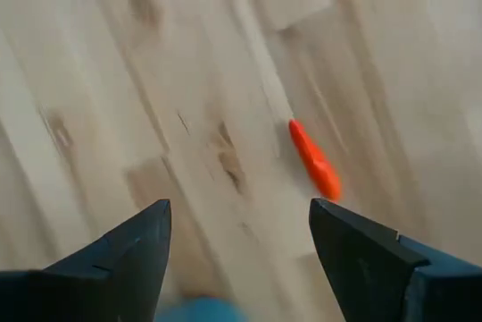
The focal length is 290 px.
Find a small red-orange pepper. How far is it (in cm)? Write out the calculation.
Position in the image: (314, 160)
Edge pixels: (290, 119), (338, 201)
Size in the image = sqrt((338 - 290)**2 + (201 - 119)**2) = 95 px
Real size ~ 6.1 cm
Depth = focal length * real size / size in the image = 290 * 6.1 / 95 = 18.6 cm
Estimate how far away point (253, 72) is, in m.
0.188
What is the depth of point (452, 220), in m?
0.174
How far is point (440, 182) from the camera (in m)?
0.173
